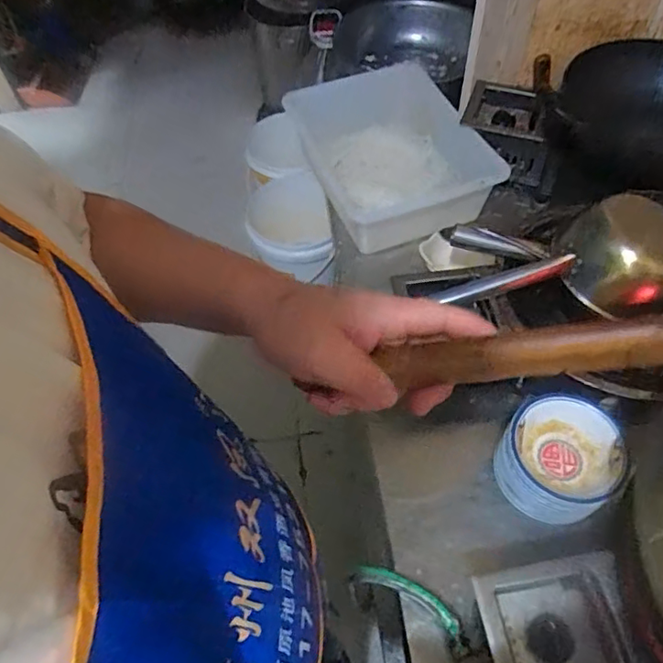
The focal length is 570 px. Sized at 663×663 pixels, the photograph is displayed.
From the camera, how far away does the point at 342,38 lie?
1.746 m

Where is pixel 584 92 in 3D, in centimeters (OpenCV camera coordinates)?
(41.9, -39.7, 94.0)

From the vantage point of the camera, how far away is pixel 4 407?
0.736ft

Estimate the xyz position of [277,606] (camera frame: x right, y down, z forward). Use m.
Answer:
(-0.033, 0.169, 0.348)

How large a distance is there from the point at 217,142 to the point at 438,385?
6.890ft

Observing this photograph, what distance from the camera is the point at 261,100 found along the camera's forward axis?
2111mm

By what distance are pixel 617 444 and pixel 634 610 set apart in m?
0.177

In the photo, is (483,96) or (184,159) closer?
(483,96)

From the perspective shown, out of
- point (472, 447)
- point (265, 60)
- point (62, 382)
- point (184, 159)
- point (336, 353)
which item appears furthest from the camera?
point (184, 159)

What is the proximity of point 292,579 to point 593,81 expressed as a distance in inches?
36.57

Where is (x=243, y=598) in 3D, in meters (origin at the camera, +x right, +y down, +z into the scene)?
(-0.050, 0.150, 0.319)

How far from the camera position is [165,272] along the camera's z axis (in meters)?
0.406

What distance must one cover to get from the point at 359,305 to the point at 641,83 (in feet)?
2.803

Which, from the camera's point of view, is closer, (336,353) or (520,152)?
(336,353)

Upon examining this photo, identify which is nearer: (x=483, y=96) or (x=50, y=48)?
(x=483, y=96)

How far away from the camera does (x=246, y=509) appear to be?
13.81 inches

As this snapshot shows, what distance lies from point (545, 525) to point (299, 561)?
0.397 meters

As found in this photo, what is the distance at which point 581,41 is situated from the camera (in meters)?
0.910

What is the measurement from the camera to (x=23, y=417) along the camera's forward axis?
0.757 ft

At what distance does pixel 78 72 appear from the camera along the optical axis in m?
2.331

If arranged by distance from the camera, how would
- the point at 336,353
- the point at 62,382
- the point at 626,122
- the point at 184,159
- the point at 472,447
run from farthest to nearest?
1. the point at 184,159
2. the point at 626,122
3. the point at 472,447
4. the point at 336,353
5. the point at 62,382

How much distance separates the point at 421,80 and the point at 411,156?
0.168 m

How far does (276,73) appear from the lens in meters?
2.082
